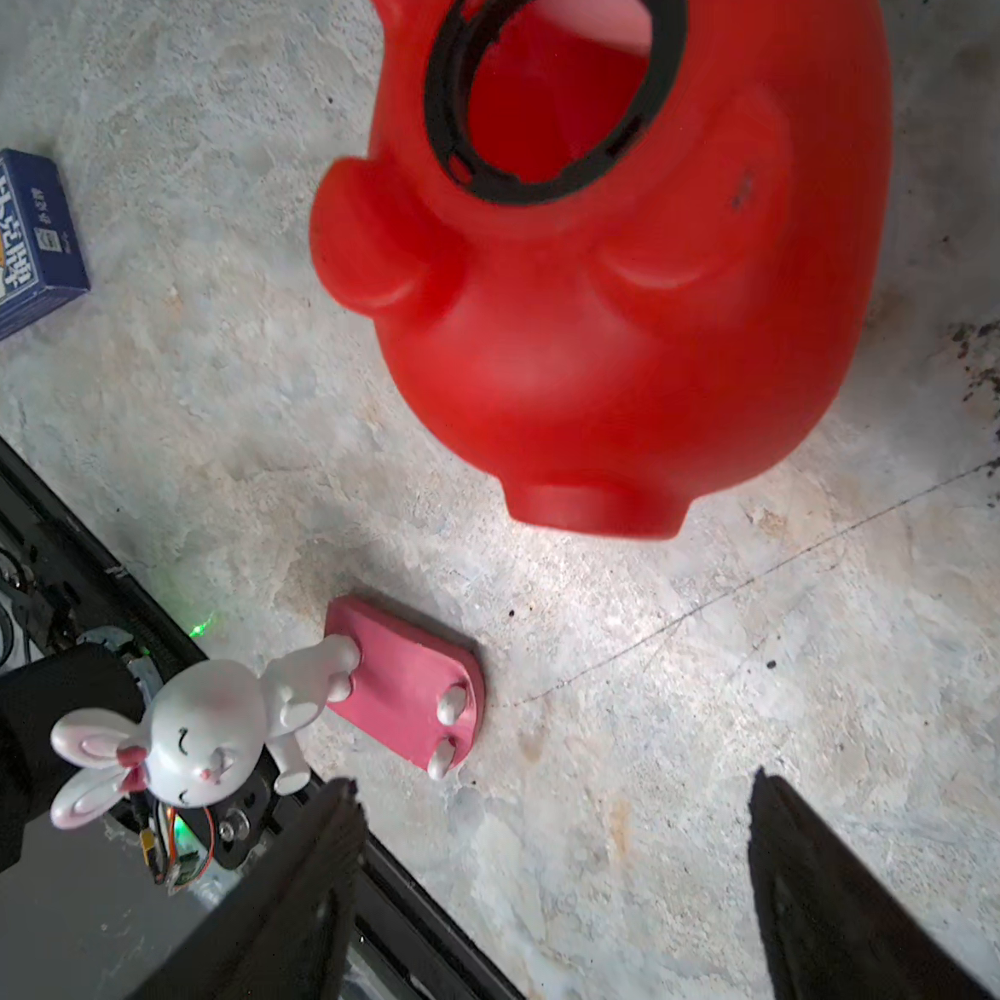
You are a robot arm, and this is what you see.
To center the gripper on the small blue box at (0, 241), go left or right? Answer in a sentence.
For the small blue box, it's left.
Is the closest approach of the TCP's axis to the red piggy bank within 4 centimeters? Write 1 for yes and 0 for no.
0
How far is it, along the gripper's heading, from the fingertips to the small blue box? Tell me briefly.
The small blue box: 23.1 centimeters.
How much more must the gripper move forward for its fingers to be level with the red piggy bank? Tell me briefly.
2.7 centimeters along the approach axis.
